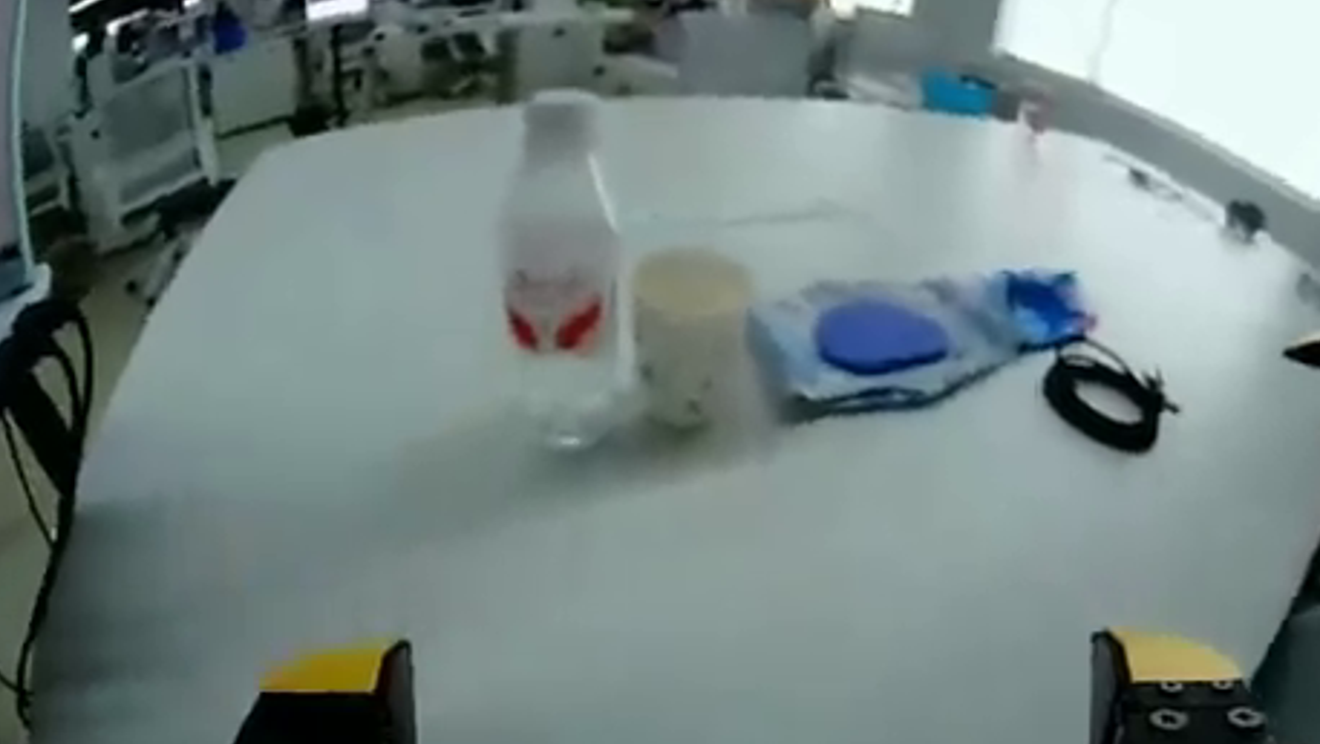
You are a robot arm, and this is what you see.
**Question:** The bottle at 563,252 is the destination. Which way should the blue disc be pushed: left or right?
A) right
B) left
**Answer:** B) left

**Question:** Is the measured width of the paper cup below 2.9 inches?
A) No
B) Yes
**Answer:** B) Yes

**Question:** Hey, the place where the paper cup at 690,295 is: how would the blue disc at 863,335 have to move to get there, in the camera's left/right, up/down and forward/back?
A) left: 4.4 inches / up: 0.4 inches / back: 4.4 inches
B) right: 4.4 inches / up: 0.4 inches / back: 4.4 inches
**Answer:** A) left: 4.4 inches / up: 0.4 inches / back: 4.4 inches

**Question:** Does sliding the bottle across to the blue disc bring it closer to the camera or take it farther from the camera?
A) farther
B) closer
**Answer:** A) farther

